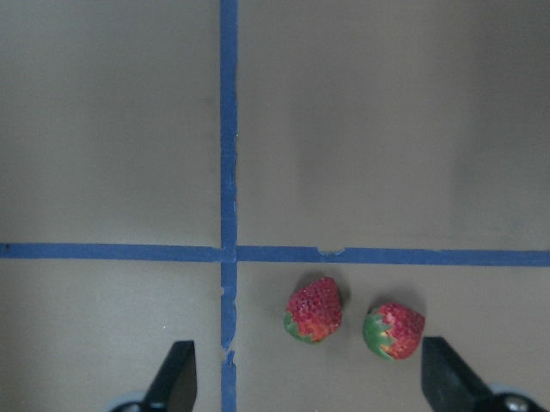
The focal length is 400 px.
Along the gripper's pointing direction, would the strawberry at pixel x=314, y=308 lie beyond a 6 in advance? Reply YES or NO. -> NO
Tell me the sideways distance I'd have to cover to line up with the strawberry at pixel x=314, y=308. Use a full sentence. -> The off-center distance of the strawberry at pixel x=314, y=308 from the gripper centerline is 0.3 in to the right.
